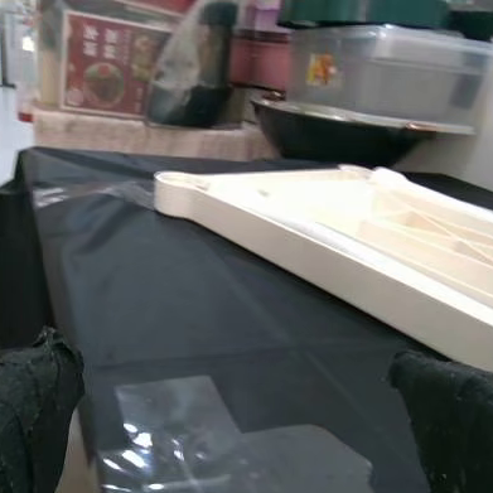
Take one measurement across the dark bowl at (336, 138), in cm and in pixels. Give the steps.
Physical size ≈ 27.1 cm
Edges: (259, 124), (407, 151)
Apparent size = √((407 - 259)² + (151 - 124)²) = 150 px
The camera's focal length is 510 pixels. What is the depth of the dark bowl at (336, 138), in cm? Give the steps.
Depth = focal length × physical size / apparent size = 510 × 27.1 / 150 = 92.1 cm
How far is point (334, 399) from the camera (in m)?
0.29
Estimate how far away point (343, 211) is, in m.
0.57
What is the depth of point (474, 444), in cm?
7.7
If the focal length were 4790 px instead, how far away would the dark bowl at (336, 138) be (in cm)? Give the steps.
Depth = focal length × physical size / apparent size = 4790 × 27.1 / 150 = 865.4 cm
